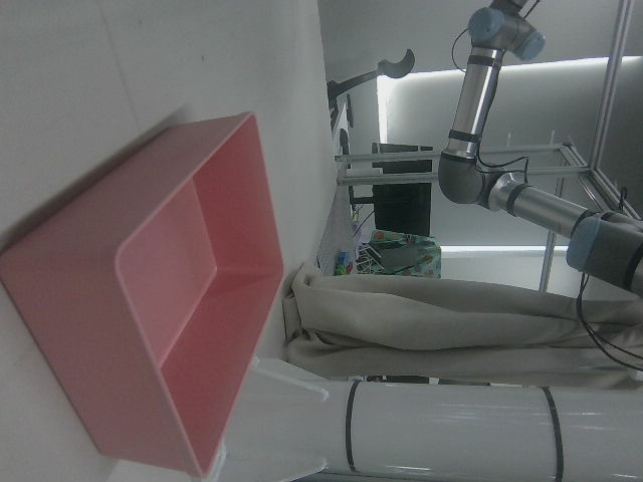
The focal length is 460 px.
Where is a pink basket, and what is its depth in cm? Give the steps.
Pixel: (144, 288)
Endpoints: (112, 171), (238, 391)
Size in pixels = sqrt((238 - 112)^2 + (391 - 171)^2) = 254 px
Actual size: about 25.3 cm
Depth = focal length * actual size / size in pixels = 460 * 25.3 / 254 = 45.8 cm
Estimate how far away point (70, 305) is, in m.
0.320
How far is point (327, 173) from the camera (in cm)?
160.7
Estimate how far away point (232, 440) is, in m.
0.656
